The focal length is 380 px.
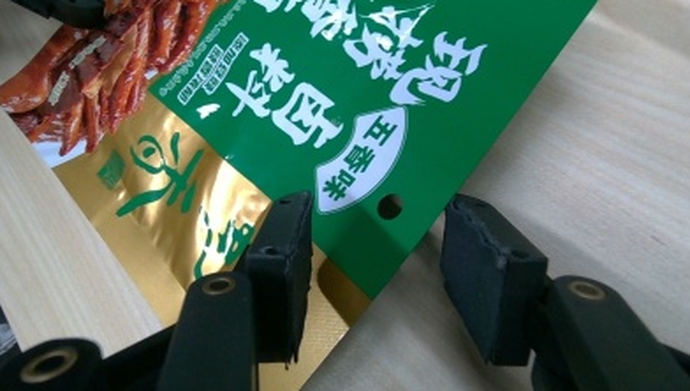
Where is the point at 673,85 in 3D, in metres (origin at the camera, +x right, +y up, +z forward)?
(0.096, 0.032, 0.112)

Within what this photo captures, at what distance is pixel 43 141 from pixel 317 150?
150 mm

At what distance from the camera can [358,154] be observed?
12.4 centimetres

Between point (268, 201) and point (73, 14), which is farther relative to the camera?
point (73, 14)

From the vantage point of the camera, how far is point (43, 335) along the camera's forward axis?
0.518 ft

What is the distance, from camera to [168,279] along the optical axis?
14.0 centimetres

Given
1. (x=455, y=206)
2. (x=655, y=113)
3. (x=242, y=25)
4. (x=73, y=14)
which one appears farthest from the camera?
(x=73, y=14)

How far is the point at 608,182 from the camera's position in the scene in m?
0.111

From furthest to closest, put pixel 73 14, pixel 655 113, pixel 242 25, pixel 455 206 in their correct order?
pixel 73 14
pixel 242 25
pixel 655 113
pixel 455 206

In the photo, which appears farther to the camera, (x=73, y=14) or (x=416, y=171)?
(x=73, y=14)

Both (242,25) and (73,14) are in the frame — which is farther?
(73,14)

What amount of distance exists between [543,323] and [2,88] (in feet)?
0.887

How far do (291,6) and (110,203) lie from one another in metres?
0.111

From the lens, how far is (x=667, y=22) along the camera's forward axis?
118mm

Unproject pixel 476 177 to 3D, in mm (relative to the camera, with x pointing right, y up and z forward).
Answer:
(42, 6, 123)

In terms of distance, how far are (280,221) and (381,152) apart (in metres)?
0.049

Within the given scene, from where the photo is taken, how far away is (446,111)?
116 mm

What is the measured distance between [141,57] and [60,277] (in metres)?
0.103

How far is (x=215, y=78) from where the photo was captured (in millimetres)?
154

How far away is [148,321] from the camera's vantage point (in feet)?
0.472

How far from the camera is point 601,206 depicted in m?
0.109

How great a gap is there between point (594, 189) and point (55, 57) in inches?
9.85

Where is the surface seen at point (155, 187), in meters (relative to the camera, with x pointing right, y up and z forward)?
(-0.076, 0.003, 0.153)
